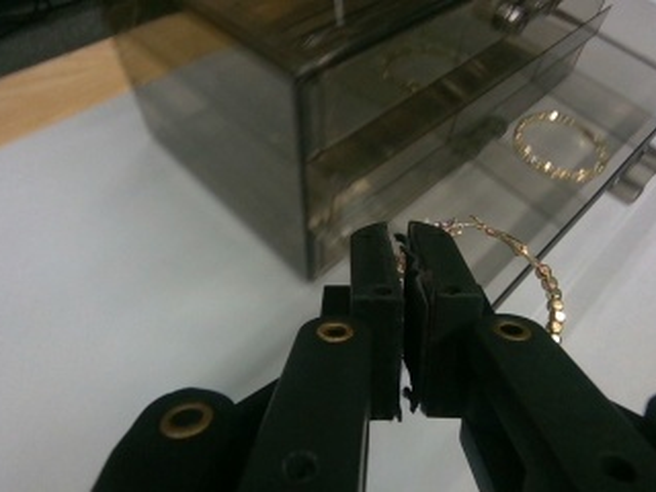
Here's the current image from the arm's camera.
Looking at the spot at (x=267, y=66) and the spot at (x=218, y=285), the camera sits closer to the spot at (x=267, y=66).
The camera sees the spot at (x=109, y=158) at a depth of 24.4 cm.
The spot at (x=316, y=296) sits 19.7 cm from the camera.
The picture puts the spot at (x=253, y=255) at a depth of 20.9 cm.
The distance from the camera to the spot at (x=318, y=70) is 11.9 cm.
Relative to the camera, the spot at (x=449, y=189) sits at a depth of 23.2 cm.
